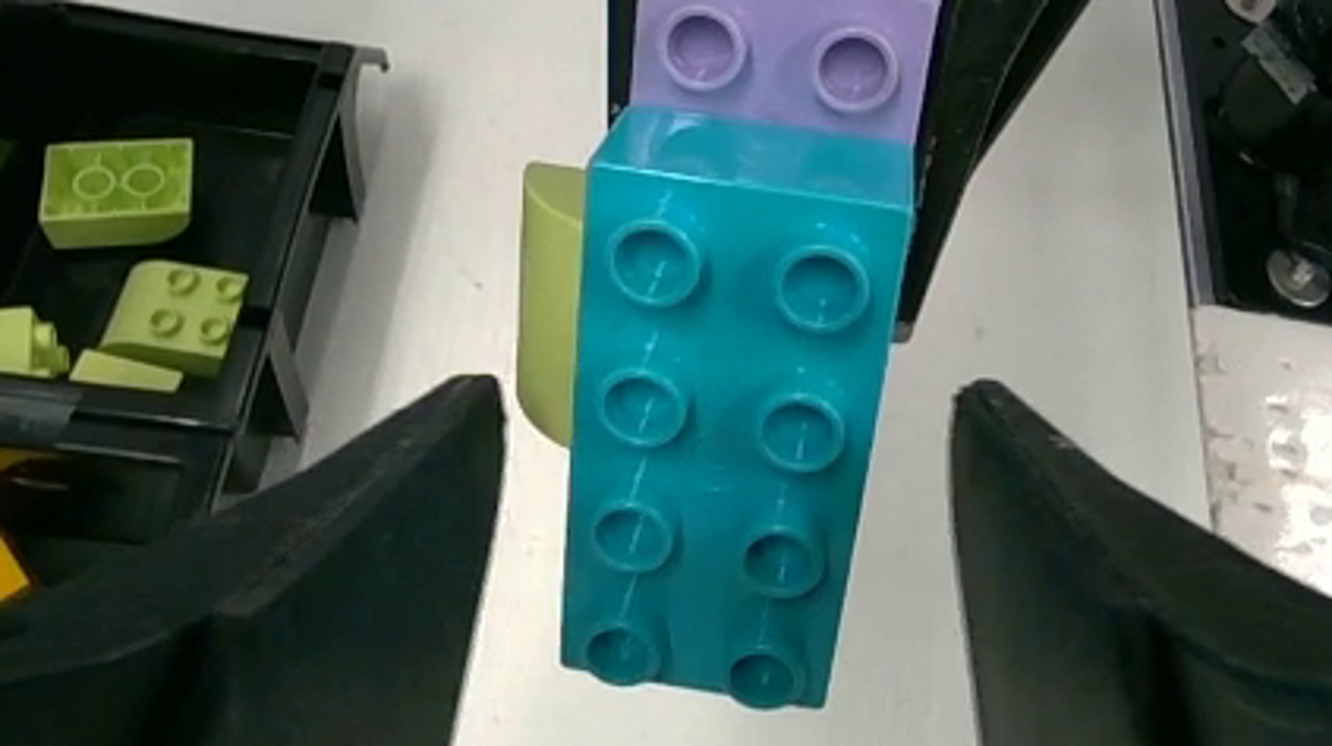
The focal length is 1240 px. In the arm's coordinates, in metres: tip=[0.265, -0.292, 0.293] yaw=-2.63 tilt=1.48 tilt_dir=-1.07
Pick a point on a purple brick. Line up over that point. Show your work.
Purple brick: pixel (763, 33)
Spot straight below the gripper: (717, 403)
Offset right in the image ≈ -0.003 m
Offset up in the image ≈ 0.022 m
Image right, in the arm's axes = (cos(yaw), sin(yaw)) = (cos(-2.63), sin(-2.63)) = (-0.872, -0.490)
Image up, in the arm's axes = (-sin(yaw), cos(yaw)) = (0.490, -0.872)
Move = offset right × image right + offset up × image up = -0.003 × (-0.872, -0.490) + 0.022 × (0.490, -0.872) = (0.013, -0.018) m
Goal = tip + move = (0.265, -0.292) + (0.013, -0.018) = (0.278, -0.310) m
Distance to move = √(0.013² + (-0.018)²) = 0.022 m
Already lined up (within 0.02 m)? 0.022 ≥ 0.02, so no
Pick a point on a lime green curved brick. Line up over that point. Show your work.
Lime green curved brick: pixel (105, 190)
Spot straight below the gripper: (717, 403)
Offset right in the image ≈ -0.186 m
Offset up in the image ≈ 0.192 m
Image right, in the arm's axes = (cos(yaw), sin(yaw)) = (cos(-2.63), sin(-2.63)) = (-0.872, -0.490)
Image up, in the arm's axes = (-sin(yaw), cos(yaw)) = (0.490, -0.872)
Move = offset right × image right + offset up × image up = -0.186 × (-0.872, -0.490) + 0.192 × (0.490, -0.872) = (0.256, -0.076) m
Goal = tip + move = (0.265, -0.292) + (0.256, -0.076) = (0.521, -0.368) m
Distance to move = √(0.256² + (-0.076)²) = 0.267 m
Already lined up (within 0.02 m)? 0.267 ≥ 0.02, so no
